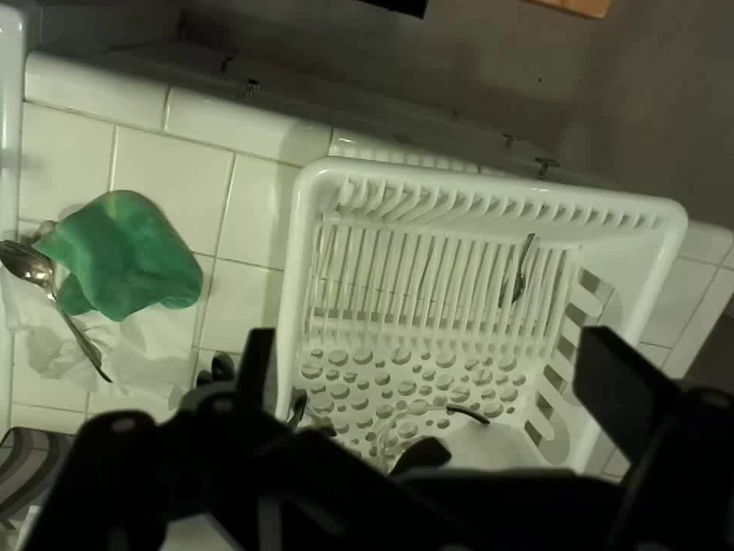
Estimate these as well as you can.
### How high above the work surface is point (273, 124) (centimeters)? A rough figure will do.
0

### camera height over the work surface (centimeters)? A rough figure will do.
55

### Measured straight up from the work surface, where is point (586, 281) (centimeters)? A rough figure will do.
4

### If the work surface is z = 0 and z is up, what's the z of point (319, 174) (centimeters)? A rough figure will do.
11

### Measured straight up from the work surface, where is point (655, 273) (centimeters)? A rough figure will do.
11

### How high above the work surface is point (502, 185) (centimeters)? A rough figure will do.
11

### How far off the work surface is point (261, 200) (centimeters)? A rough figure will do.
0

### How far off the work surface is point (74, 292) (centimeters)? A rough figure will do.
2

